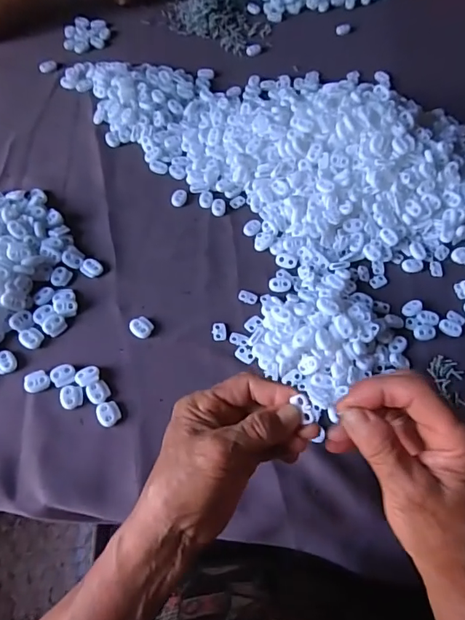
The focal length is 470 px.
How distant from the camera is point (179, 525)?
25.7cm

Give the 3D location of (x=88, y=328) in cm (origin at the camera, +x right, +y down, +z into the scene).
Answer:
(-14.1, 1.8, 45.7)

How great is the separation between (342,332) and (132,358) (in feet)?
0.655

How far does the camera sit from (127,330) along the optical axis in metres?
0.458

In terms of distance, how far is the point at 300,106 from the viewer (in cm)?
57.3

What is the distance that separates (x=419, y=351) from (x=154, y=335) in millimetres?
260

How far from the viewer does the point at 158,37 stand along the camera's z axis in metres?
0.709

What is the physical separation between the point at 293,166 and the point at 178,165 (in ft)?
0.445

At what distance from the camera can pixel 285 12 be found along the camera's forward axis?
2.502ft

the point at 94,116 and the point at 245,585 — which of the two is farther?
the point at 94,116

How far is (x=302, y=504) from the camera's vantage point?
1.257 feet

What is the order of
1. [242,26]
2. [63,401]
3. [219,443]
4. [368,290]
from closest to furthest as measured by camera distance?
[219,443]
[63,401]
[368,290]
[242,26]

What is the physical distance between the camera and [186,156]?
57.9 cm

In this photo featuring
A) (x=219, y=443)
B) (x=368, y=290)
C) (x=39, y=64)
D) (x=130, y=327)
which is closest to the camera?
(x=219, y=443)

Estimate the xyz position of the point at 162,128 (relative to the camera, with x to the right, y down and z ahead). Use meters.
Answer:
(-0.087, -0.222, 0.590)

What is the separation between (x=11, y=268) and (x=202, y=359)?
0.205 m

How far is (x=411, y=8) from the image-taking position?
0.795 m

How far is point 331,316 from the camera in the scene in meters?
0.452

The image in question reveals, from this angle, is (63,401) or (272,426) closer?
(272,426)

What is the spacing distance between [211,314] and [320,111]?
276 millimetres

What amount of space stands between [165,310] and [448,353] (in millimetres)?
284

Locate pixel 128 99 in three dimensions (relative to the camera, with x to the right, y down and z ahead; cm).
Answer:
(-13.1, -26.5, 60.6)

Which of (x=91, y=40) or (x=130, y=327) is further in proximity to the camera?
(x=91, y=40)
